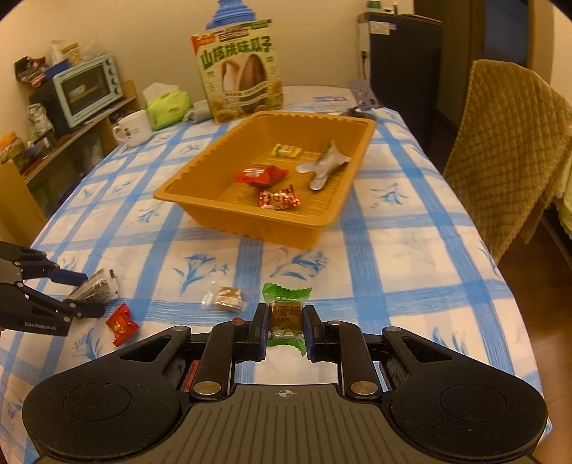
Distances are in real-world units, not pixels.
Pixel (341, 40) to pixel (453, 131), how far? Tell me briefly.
1.950 m or so.
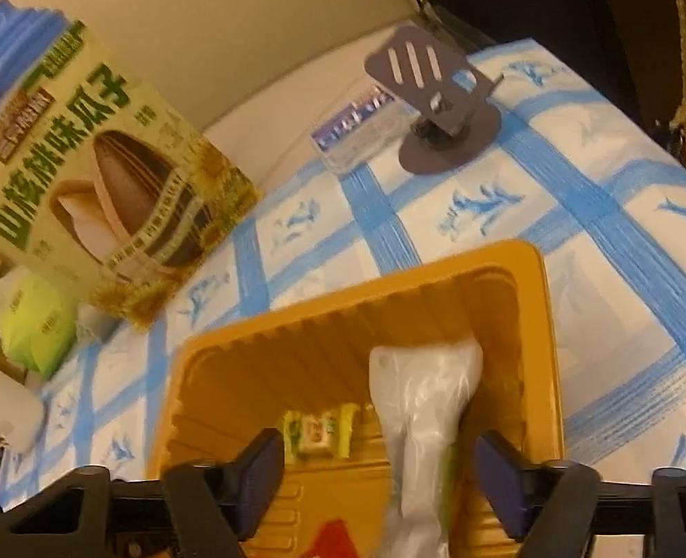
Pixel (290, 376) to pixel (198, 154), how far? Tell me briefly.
0.261 m or so.
